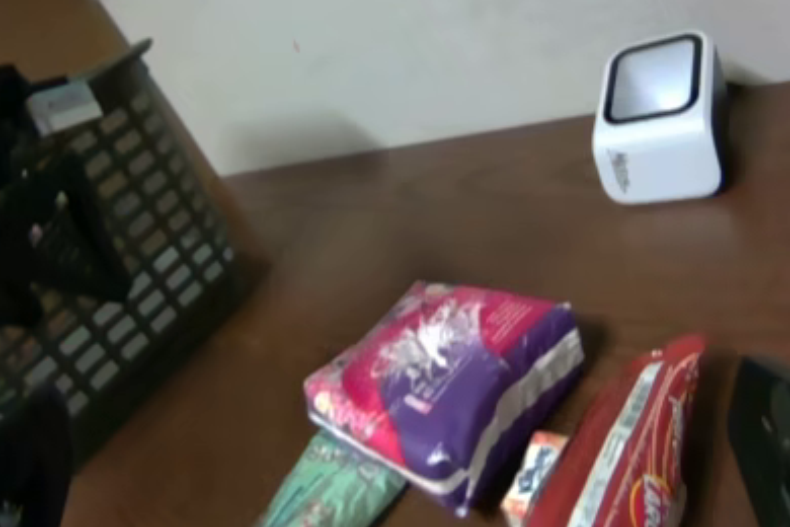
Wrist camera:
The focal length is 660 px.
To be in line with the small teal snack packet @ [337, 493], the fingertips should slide 0.027 m left.
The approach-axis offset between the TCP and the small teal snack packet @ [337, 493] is 0.193 m.
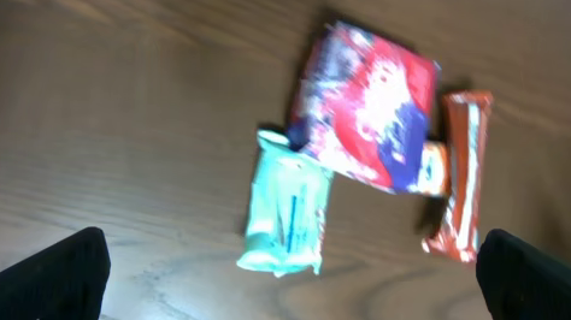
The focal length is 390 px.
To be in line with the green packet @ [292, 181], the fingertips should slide 0.001 m right.
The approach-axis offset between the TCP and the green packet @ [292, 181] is 0.215 m.
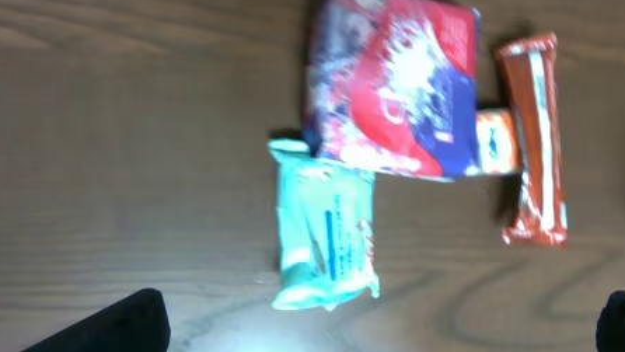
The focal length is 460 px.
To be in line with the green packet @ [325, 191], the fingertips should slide 0.039 m left.
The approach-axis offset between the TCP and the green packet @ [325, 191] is 0.212 m.
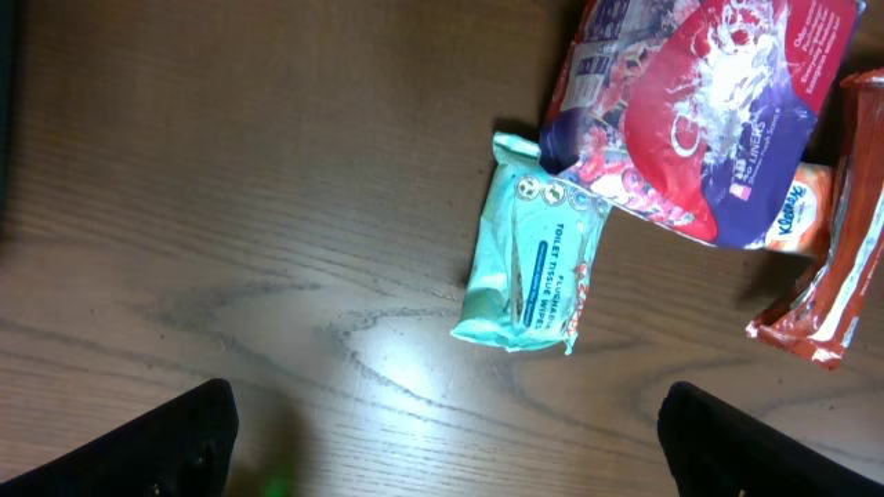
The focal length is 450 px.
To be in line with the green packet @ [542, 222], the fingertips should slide 0.054 m right.
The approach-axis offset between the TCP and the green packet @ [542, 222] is 0.158 m.
